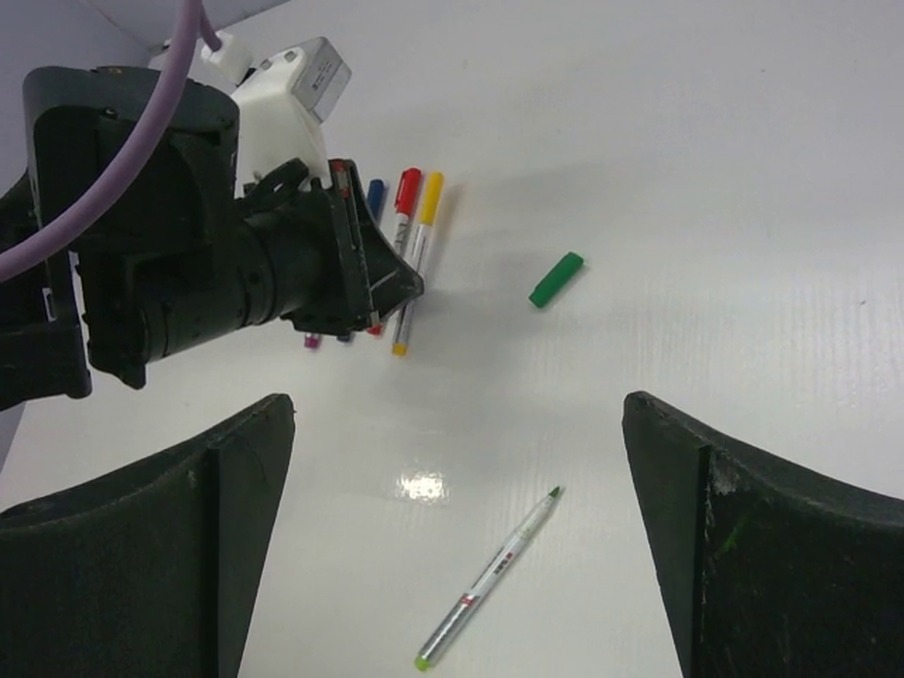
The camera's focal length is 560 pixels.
Should the end effector go left or right so it's aligned with the yellow-capped pen at column 434, row 180? -> left
How far in front of the end effector tip, along its axis, is the yellow-capped pen at column 434, row 180? Measure in centimetres. -> 28.8
